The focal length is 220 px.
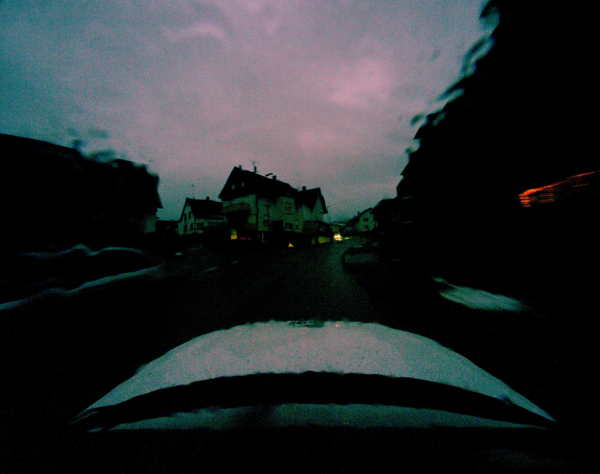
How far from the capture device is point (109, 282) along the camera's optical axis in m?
3.50

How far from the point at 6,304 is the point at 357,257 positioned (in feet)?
43.9

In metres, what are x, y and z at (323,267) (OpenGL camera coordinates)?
(0.92, -1.52, -10.83)

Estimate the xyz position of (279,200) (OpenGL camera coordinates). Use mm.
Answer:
(-3753, 5170, -33739)

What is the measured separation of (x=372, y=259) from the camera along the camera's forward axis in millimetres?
12131

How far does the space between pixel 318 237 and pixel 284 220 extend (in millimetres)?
11432

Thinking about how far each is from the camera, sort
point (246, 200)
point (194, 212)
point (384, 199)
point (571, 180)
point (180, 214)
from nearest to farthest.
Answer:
1. point (571, 180)
2. point (246, 200)
3. point (384, 199)
4. point (194, 212)
5. point (180, 214)

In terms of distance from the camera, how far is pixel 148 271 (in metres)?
4.41

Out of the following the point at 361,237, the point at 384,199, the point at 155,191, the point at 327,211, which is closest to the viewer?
the point at 155,191

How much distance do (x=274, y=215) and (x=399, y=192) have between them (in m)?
17.6

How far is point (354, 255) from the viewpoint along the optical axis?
15.1 m

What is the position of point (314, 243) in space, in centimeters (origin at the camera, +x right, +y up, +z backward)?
(180, -128, -3913)

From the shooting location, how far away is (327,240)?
48.9 meters

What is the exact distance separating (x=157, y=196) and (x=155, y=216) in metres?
2.08

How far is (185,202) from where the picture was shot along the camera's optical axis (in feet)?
164

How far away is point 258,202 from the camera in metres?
31.4

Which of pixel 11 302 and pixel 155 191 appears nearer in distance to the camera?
pixel 11 302

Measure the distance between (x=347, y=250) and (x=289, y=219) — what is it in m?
16.3

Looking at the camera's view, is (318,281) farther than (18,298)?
Yes

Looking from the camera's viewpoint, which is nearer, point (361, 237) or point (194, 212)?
point (194, 212)

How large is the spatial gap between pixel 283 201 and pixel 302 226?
24.3ft

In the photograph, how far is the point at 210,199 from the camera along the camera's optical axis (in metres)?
53.5

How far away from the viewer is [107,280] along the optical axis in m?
3.50
